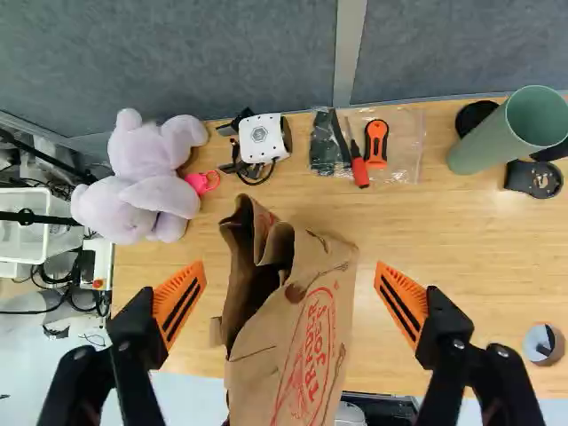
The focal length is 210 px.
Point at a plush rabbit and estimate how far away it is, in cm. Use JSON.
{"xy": [143, 201], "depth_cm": 36.2}
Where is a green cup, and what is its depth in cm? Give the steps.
Pixel: (529, 123)
Edge pixels: (498, 108), (516, 158)
Span in the image = √((516 − 498)² + (158 − 108)²) = 53 px
True span ≈ 7.8 cm
Depth = focal length × true span / span in the image = 210 × 7.8 / 53 = 30.9 cm
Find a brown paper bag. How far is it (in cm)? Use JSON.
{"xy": [285, 330], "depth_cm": 20.0}
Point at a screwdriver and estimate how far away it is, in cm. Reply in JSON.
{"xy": [358, 164], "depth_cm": 44.8}
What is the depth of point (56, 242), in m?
0.603
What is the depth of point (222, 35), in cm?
34.3
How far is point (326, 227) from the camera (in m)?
0.465
